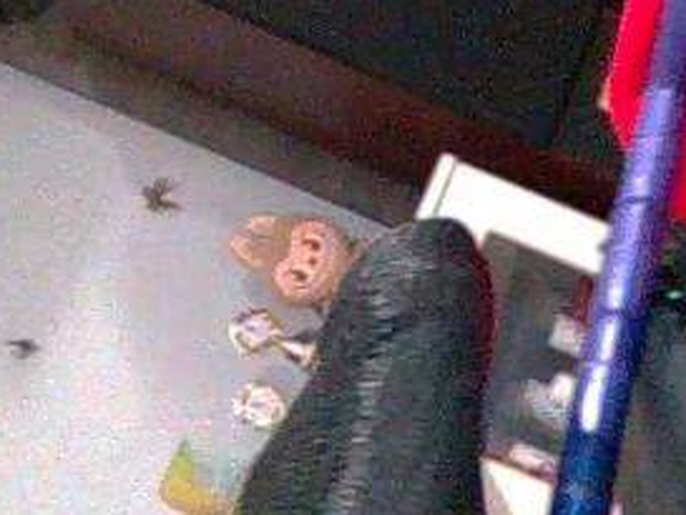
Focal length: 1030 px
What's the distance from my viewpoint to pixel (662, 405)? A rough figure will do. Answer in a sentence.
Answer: It's 0.07 metres away.
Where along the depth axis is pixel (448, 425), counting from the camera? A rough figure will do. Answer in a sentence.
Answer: That's 0.07 metres.
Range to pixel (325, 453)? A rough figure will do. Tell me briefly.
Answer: Maybe 0.07 metres.
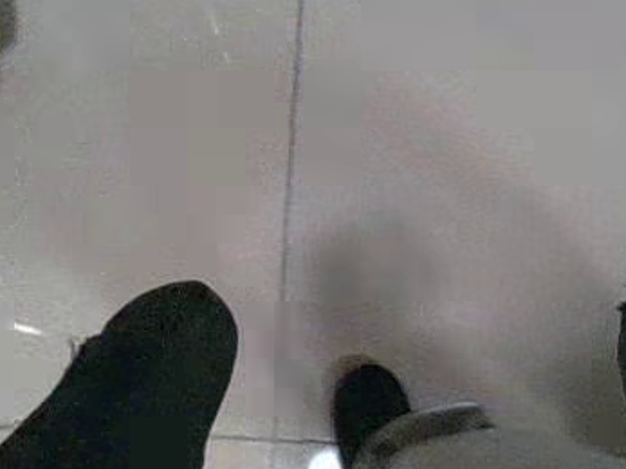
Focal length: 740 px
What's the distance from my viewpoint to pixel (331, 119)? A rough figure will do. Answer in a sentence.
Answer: It's 0.65 metres away.
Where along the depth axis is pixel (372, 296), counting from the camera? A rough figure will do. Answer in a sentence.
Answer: That's 0.63 metres.
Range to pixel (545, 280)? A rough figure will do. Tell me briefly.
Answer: Maybe 0.62 metres.
